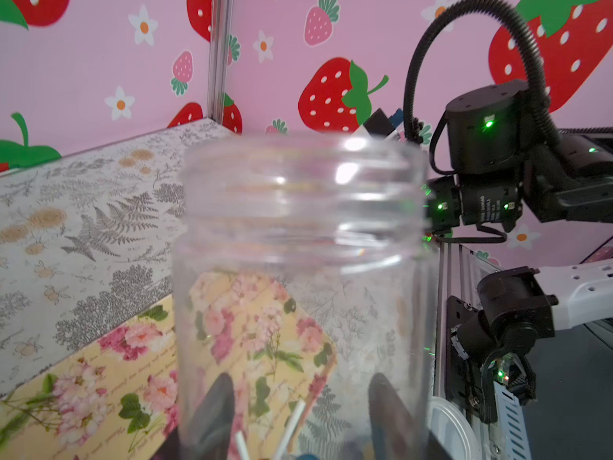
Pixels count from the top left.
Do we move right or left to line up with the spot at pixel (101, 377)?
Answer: left
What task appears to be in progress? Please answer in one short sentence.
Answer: A robotic gripper appears to be holding or handling a clear container above a patterned surface.
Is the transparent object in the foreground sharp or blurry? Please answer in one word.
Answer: Blurry
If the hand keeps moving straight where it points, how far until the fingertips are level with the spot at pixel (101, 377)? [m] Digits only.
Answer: 0.114
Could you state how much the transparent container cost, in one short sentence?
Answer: The price of the transparent container cannot be determined from the photo.
